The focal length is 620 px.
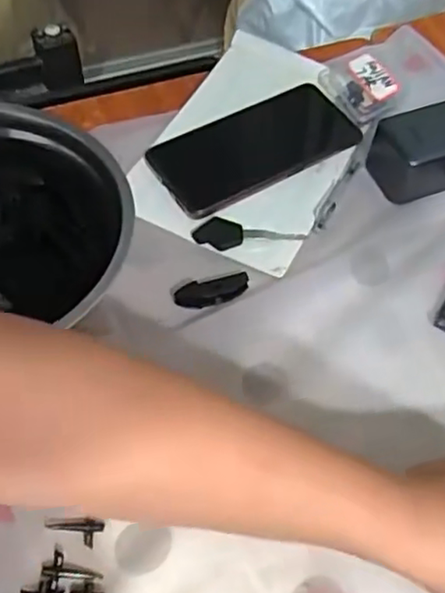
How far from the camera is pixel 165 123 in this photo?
20.25 inches

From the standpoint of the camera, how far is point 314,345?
412 millimetres

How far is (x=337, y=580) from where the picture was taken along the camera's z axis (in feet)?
1.12

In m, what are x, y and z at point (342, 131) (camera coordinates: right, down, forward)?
(0.100, -0.136, 0.504)

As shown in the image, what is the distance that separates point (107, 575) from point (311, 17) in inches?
38.05

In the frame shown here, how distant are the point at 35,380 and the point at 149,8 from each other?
4.571 feet

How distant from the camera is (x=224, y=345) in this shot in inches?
16.15

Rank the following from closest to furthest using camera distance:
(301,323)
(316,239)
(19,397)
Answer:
(19,397) → (301,323) → (316,239)

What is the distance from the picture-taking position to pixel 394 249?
1.492ft

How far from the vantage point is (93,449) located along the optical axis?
0.24m

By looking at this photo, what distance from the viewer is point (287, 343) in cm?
41.2

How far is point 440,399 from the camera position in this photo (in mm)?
398

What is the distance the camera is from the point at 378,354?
413 millimetres

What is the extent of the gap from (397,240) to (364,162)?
80 millimetres

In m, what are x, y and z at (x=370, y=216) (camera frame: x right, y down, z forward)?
(0.116, -0.062, 0.470)

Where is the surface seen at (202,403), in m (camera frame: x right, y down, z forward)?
(-0.008, 0.044, 0.255)

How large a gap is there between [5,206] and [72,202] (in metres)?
0.05

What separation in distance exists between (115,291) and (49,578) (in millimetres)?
180

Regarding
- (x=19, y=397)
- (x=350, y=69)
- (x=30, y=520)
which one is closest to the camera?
(x=19, y=397)

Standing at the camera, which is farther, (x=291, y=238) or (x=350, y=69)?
(x=350, y=69)

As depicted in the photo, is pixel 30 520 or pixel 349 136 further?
pixel 349 136
